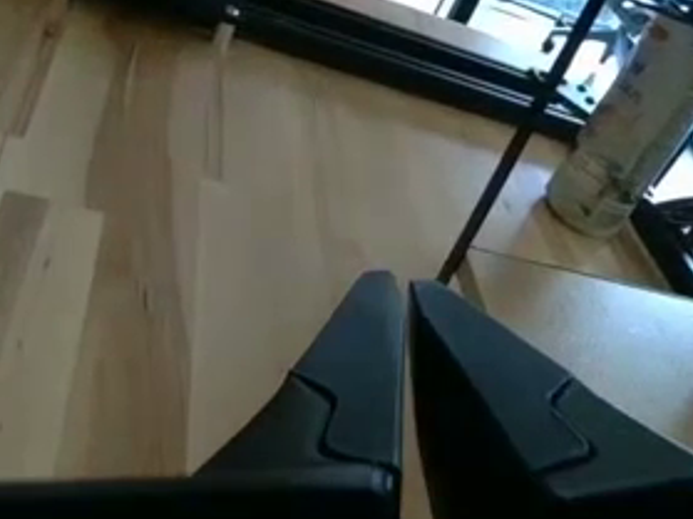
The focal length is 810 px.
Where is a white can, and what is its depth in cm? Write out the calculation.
Position in the image: (669, 83)
Opposite edges: (598, 102), (677, 150)
Apparent size = sqrt((677 - 598)^2 + (150 - 102)^2) = 92 px
True size: about 5.6 cm
Depth = focal length * true size / apparent size = 810 * 5.6 / 92 = 49.3 cm
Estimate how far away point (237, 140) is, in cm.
46.1
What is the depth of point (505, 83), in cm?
67.3
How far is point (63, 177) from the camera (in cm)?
37.6
